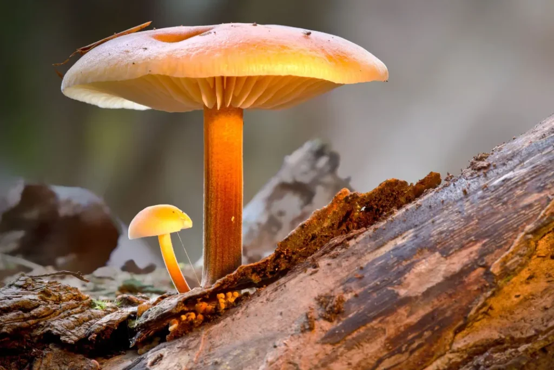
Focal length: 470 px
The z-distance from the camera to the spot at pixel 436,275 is 5.3 cm.
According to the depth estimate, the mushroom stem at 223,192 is 8.0 cm from the camera.
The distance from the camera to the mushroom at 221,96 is 7.4 cm.
